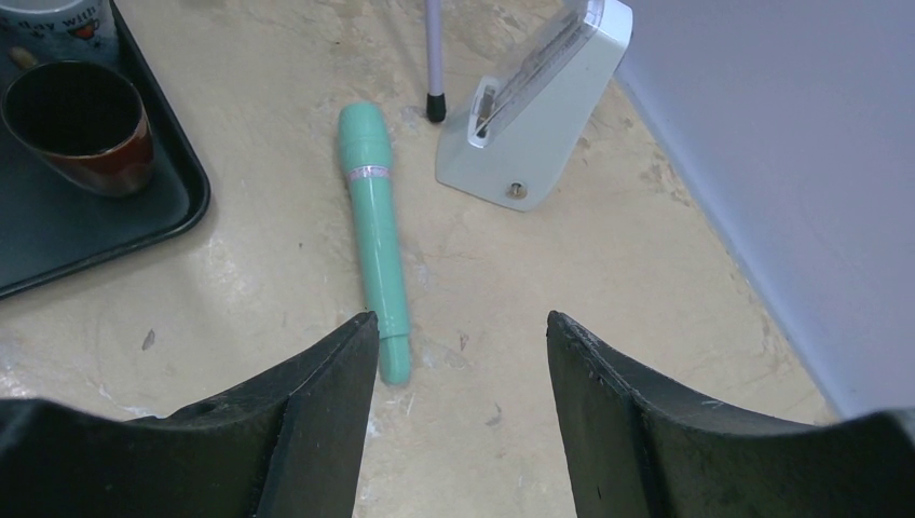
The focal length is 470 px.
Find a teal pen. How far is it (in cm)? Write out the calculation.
Pixel: (364, 142)
Edge pixels: (357, 103), (403, 382)
Apparent size = √((403 - 357)² + (382 - 103)²) = 283 px
Physical size ≈ 23.3 cm
Distance from the camera = focal length × physical size / apparent size = 470 × 23.3 / 283 = 38.7 cm
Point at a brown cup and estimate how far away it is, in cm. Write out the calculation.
Pixel: (74, 112)
Edge pixels: (65, 176), (98, 64)
Apparent size = √((98 - 65)² + (176 - 64)²) = 117 px
Physical size ≈ 7.2 cm
Distance from the camera = focal length × physical size / apparent size = 470 × 7.2 / 117 = 28.9 cm
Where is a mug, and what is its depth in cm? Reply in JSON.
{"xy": [65, 27], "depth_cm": 29.8}
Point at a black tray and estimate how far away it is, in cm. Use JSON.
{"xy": [68, 229], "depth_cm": 32.9}
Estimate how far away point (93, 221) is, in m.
0.336
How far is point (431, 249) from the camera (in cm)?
42.7
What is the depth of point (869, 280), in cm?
49.0
